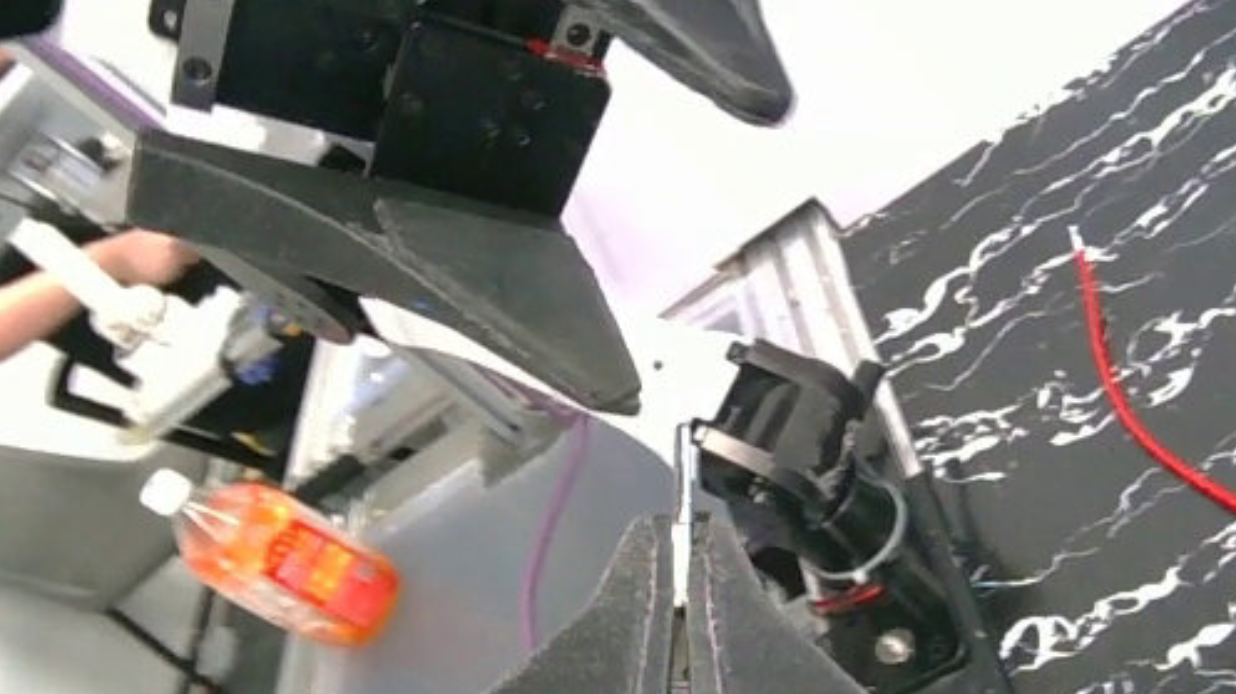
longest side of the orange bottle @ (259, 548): 206 mm
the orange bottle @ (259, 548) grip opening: 87 mm
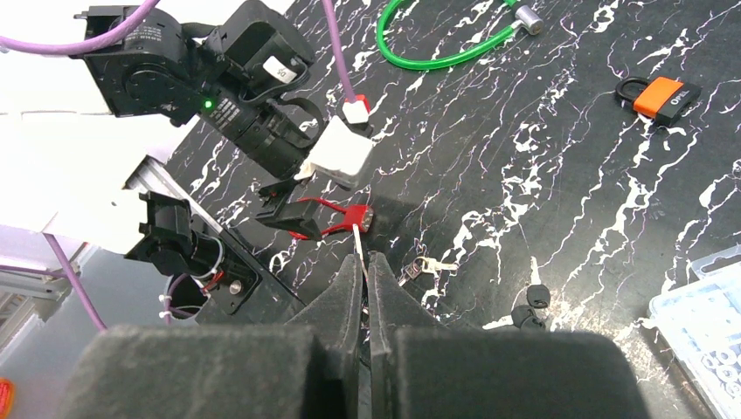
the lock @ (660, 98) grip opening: 46 mm
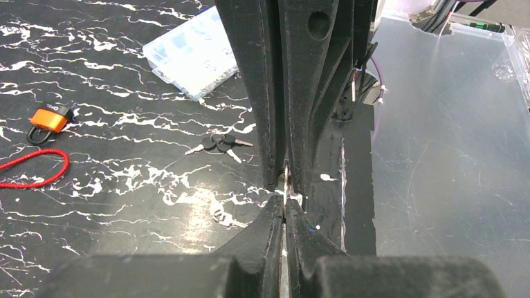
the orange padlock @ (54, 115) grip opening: 47 mm
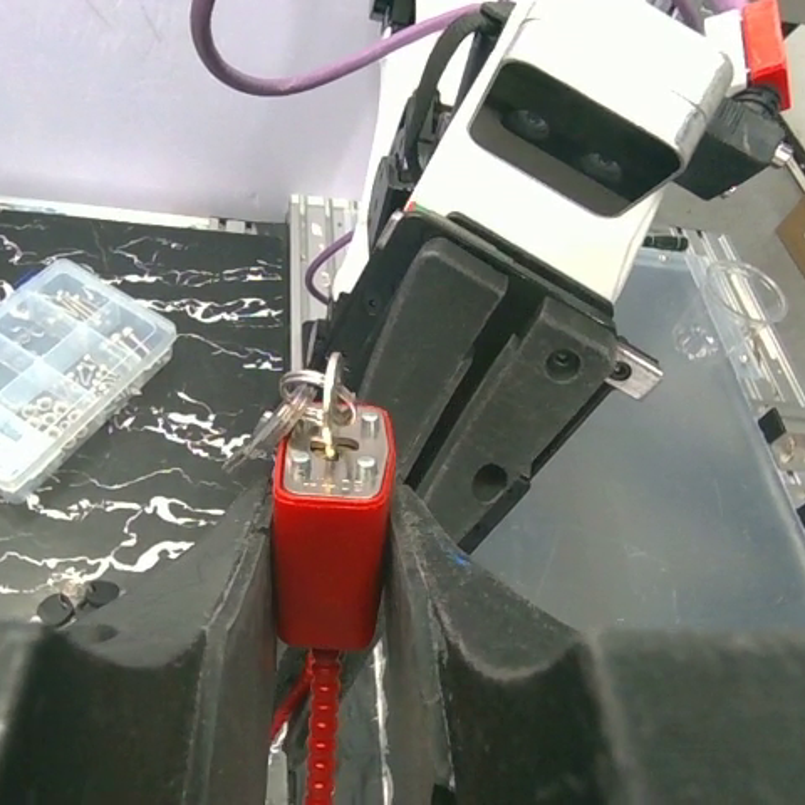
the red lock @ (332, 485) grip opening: 17 mm
